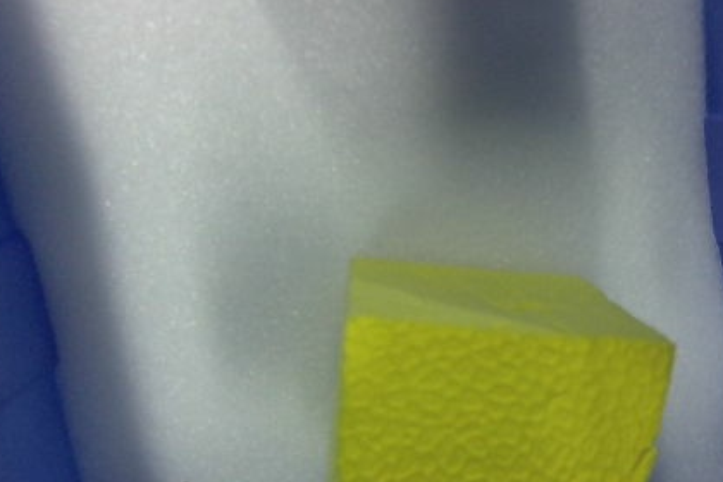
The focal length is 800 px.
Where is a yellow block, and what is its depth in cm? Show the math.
Position in the image: (491, 469)
Endpoints: (336, 443), (651, 469)
Size in pixels = √((651 - 336)² + (469 - 443)²) = 316 px
Real size ≈ 5.8 cm
Depth = focal length × real size / size in pixels = 800 × 5.8 / 316 = 14.7 cm
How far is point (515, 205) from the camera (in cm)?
19.9
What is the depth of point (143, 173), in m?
0.190
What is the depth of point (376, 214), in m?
0.196
